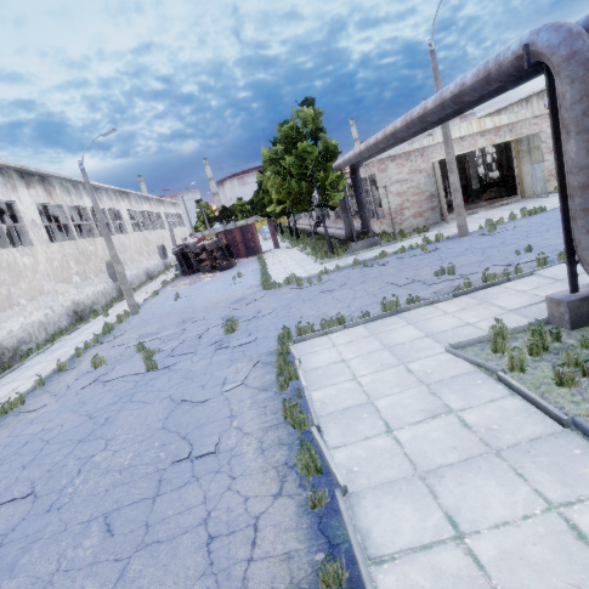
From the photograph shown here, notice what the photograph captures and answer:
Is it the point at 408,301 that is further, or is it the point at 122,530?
the point at 408,301

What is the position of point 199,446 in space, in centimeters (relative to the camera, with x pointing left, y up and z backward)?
(167, -268, -681)

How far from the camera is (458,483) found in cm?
462

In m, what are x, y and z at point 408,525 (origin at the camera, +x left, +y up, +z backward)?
(-1.23, -2.48, -4.21)

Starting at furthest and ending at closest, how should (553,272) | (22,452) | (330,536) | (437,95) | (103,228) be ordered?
(103,228), (553,272), (437,95), (22,452), (330,536)

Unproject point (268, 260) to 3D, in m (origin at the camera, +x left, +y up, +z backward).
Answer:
(2.08, 2.75, -31.39)

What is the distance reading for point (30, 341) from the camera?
19.6 m

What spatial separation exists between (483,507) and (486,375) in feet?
9.57

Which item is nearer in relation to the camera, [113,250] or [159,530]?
[159,530]

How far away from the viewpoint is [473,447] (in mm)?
5140

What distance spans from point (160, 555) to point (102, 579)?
27.4 inches

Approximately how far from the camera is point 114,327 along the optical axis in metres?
20.4

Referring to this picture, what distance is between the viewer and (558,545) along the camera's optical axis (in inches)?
143

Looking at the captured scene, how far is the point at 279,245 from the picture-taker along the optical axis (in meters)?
41.6

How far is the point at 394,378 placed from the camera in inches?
294

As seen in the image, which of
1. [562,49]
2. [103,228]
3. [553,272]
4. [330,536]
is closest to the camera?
[330,536]

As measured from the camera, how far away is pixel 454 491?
4.53 metres

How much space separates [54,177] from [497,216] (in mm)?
29102

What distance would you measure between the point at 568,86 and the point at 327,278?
12.6 metres

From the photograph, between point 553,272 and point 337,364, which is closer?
point 337,364

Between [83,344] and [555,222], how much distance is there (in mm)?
22038

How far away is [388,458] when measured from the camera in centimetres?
535

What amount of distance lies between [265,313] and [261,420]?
7634 millimetres
